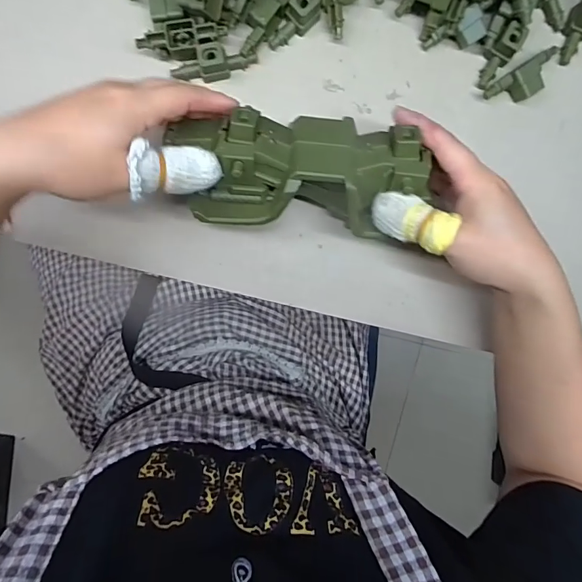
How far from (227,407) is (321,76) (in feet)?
0.959

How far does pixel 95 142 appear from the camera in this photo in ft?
0.749

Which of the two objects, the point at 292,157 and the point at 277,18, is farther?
the point at 277,18

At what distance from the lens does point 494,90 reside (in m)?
0.338

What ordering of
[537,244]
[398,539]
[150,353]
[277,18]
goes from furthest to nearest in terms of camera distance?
[150,353] > [277,18] > [537,244] > [398,539]

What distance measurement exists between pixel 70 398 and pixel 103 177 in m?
0.419

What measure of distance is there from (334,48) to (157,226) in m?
0.203

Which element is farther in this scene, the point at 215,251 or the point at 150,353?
the point at 150,353

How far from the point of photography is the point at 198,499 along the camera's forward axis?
25.1 centimetres

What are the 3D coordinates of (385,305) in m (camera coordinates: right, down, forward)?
(0.082, 0.012, 0.365)

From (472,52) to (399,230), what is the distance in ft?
0.603

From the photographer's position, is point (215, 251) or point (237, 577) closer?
point (237, 577)

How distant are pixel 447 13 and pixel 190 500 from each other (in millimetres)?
387

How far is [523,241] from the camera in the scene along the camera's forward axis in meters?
0.268

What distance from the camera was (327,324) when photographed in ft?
1.813

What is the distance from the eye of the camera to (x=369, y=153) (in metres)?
0.287

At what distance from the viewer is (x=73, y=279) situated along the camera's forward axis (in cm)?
57.5

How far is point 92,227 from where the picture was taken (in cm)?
33.2

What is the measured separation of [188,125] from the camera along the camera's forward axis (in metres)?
0.294

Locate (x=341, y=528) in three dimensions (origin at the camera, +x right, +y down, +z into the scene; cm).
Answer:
(3.0, 14.1, 24.9)

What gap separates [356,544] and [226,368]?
252 millimetres

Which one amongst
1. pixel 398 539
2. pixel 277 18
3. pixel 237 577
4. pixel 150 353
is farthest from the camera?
pixel 150 353

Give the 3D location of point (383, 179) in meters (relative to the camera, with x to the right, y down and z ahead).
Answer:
(0.062, -0.075, 0.283)
